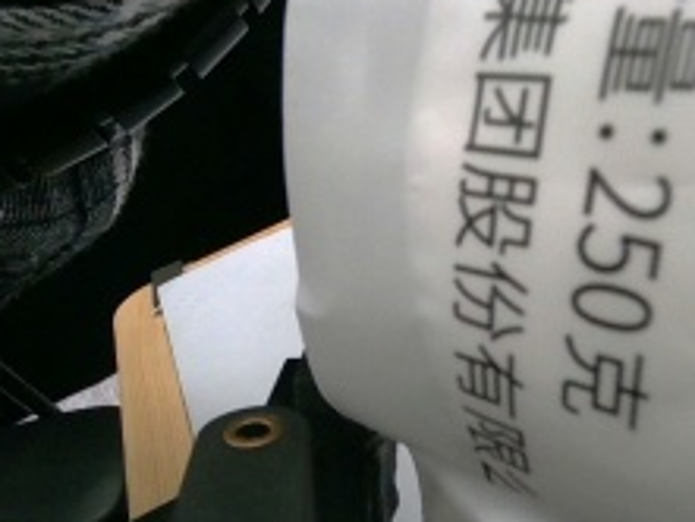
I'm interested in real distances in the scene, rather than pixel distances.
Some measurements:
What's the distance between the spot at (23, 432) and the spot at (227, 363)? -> 13.6 centimeters
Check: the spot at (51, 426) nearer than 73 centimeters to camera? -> yes
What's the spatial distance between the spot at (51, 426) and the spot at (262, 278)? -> 13.5 centimeters
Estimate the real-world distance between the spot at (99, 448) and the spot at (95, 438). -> 0.7 centimeters
